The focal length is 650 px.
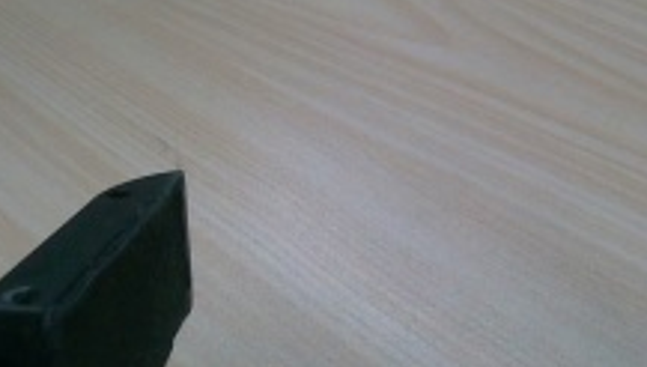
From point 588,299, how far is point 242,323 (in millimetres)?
84

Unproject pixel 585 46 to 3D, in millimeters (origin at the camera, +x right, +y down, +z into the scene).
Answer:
(88, -46, 210)

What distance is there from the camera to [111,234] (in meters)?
0.080

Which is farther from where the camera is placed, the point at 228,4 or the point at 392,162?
the point at 228,4

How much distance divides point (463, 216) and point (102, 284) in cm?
11.7

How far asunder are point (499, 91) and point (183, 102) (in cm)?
10.0

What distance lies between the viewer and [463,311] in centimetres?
15.5

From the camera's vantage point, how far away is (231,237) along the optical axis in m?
0.174

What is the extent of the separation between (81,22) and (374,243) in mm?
141

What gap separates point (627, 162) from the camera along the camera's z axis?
17.8 centimetres

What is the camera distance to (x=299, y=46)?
0.220 m

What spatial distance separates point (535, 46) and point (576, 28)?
0.018 m

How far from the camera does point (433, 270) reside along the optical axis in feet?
0.534

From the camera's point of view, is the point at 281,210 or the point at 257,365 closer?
the point at 257,365

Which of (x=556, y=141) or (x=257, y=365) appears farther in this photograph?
(x=556, y=141)

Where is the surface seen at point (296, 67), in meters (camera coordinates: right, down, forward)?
(-0.008, -0.038, 0.213)

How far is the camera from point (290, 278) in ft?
0.541

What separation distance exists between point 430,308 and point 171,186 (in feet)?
0.275

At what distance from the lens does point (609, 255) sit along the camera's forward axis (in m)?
0.161

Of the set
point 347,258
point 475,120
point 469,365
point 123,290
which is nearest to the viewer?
point 123,290

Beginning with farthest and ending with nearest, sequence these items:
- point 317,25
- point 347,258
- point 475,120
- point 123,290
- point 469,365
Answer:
point 317,25 > point 475,120 > point 347,258 > point 469,365 > point 123,290

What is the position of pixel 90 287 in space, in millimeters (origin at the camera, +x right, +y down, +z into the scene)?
(-24, 11, 71)

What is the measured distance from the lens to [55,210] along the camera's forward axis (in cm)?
18.5
